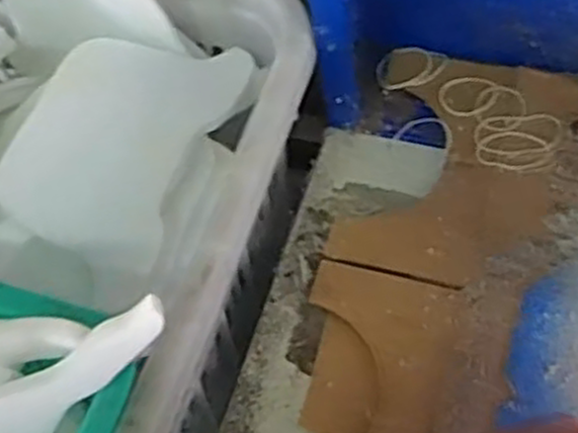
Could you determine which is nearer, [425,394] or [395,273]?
[425,394]

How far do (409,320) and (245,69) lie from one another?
0.265 metres

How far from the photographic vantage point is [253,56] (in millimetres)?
745

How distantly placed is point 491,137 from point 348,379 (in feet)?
0.864

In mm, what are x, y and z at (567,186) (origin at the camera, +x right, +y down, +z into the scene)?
(248, -27, 674)

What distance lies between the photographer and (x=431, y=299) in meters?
0.637

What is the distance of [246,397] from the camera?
629 mm

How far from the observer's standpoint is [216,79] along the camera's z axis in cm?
69.9

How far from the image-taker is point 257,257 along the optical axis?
2.404 feet

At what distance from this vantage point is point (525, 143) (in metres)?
0.702

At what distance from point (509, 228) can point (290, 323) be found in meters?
0.206

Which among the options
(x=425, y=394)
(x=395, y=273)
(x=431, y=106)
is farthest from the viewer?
(x=431, y=106)

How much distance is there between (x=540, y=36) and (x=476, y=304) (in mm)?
266

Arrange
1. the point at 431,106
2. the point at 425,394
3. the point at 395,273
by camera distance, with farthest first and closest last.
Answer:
the point at 431,106, the point at 395,273, the point at 425,394

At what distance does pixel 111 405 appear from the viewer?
0.473 metres

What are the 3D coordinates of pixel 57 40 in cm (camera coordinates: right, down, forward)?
(-21.5, -16.3, 80.2)

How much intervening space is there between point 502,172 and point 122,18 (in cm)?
35.8

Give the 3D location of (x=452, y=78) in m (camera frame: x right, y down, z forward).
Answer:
(0.160, -0.131, 0.754)

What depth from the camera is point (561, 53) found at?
0.724 metres

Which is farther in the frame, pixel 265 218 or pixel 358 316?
pixel 265 218

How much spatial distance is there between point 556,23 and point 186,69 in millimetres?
329

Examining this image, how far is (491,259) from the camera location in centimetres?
64.4

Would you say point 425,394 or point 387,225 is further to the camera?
point 387,225
